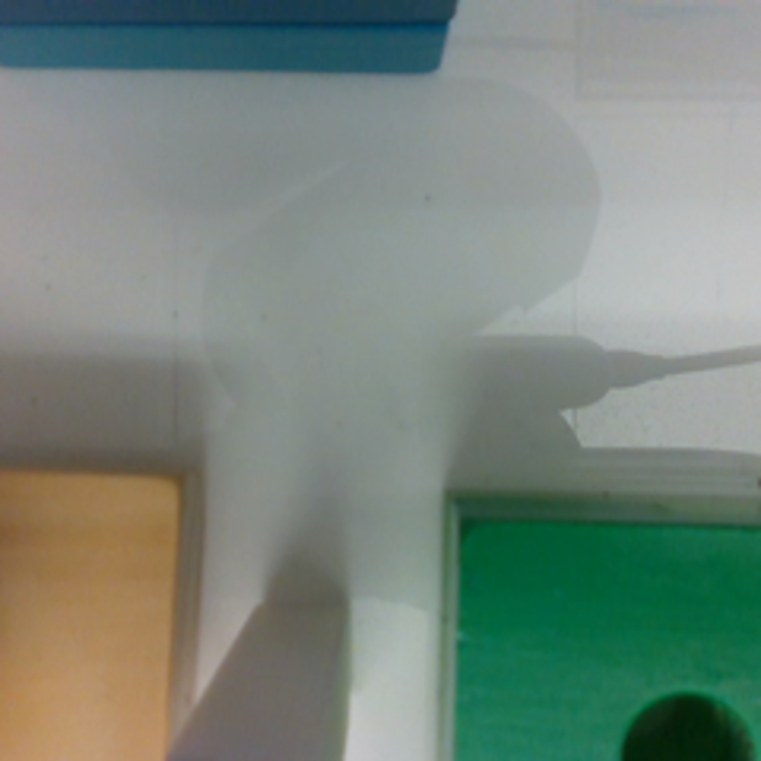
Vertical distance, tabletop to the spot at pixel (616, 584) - 1.2 inches
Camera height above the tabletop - 6.0 inches
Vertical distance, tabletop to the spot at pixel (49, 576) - 0.7 inches
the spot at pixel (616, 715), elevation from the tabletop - 1.1 inches
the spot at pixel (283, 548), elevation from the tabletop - 0.0 inches
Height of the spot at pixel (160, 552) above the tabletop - 0.7 inches
